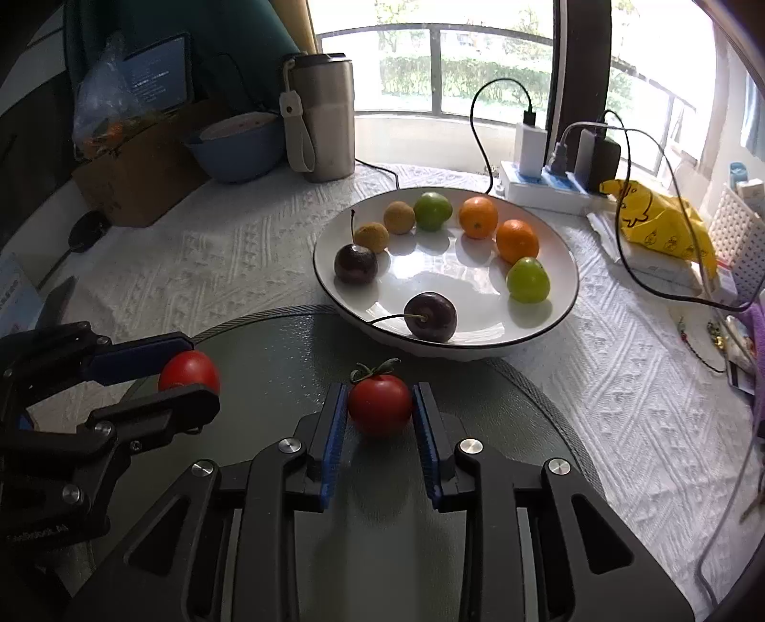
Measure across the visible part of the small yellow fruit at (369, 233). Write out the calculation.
True span ~ 2.4 cm
Endpoints: (358, 228), (387, 242)
Span in the image = sqrt((387 - 358)**2 + (242 - 228)**2) = 32 px
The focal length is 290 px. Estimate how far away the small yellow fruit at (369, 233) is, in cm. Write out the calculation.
Depth = focal length * true span / span in the image = 290 * 2.4 / 32 = 21.8 cm
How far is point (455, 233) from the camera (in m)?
0.23
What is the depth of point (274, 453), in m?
0.07
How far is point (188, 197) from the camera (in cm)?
35.7
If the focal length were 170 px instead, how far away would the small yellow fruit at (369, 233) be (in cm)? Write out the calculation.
Depth = focal length * true span / span in the image = 170 * 2.4 / 32 = 12.8 cm
